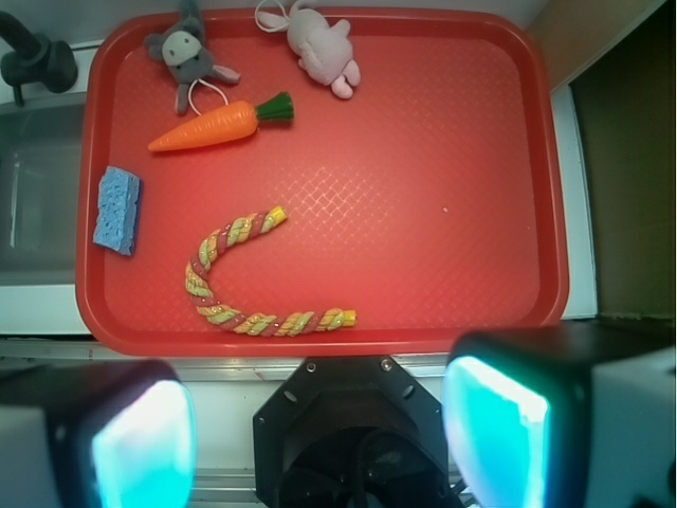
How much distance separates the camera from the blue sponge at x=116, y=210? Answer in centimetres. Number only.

28.1

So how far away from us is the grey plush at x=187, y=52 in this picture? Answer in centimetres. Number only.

28.4

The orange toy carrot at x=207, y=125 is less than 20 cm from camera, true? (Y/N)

N

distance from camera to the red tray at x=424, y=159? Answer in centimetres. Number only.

30.3

